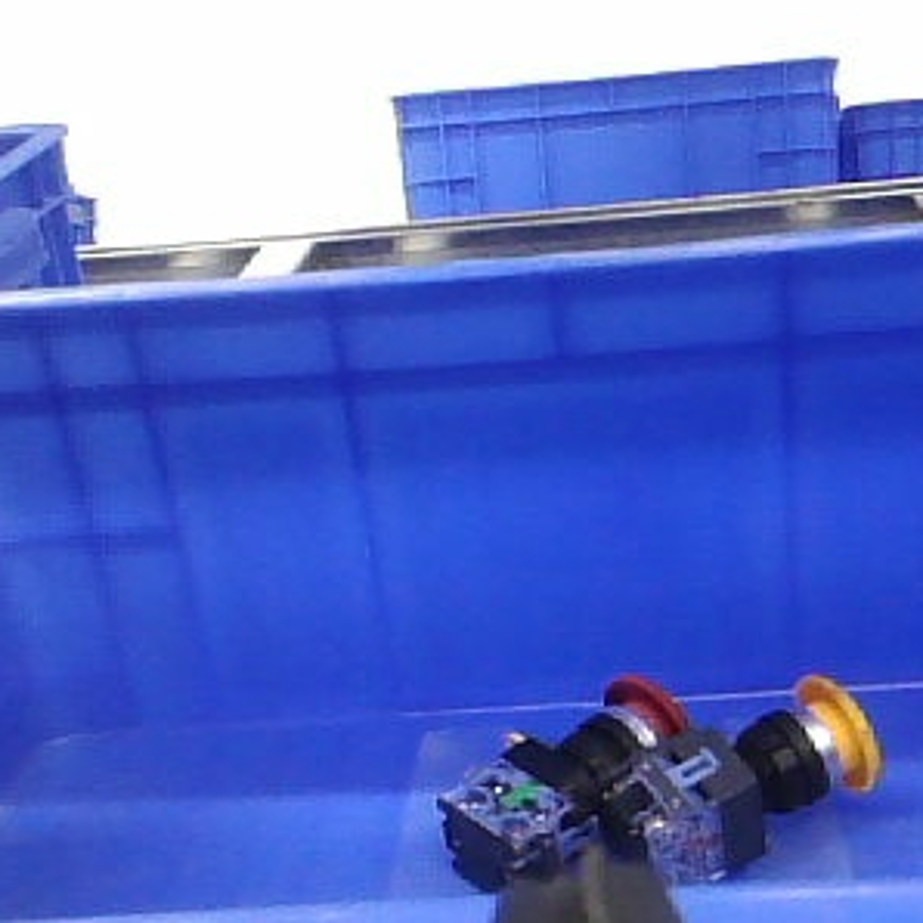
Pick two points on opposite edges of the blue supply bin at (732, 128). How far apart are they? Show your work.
Physical size ~ 42.3 cm
Edge pixels: (402, 158), (837, 119)
Apparent size = sqrt((837 - 402)**2 + (158 - 119)**2) = 437 px
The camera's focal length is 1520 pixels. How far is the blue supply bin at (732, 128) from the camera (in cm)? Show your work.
Distance = focal length * physical size / apparent size = 1520 * 42.3 / 437 = 147.1 cm
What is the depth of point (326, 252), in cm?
114.0
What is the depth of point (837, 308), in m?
0.468
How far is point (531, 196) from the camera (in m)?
1.507
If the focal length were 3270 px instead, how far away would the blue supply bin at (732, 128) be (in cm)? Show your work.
Distance = focal length * physical size / apparent size = 3270 * 42.3 / 437 = 316.5 cm
